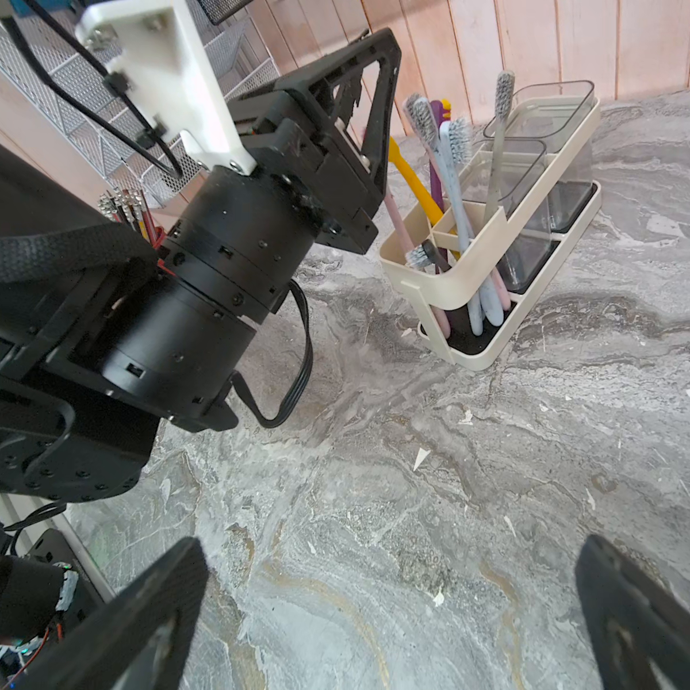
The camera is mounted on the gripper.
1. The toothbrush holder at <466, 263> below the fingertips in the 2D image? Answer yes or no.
No.
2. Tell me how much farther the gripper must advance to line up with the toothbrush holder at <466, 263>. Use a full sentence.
Along where the gripper points, the separation between its tips and the toothbrush holder at <466, 263> is 21.0 cm.
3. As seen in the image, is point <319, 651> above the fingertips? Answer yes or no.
No.
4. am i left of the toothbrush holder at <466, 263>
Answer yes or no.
yes
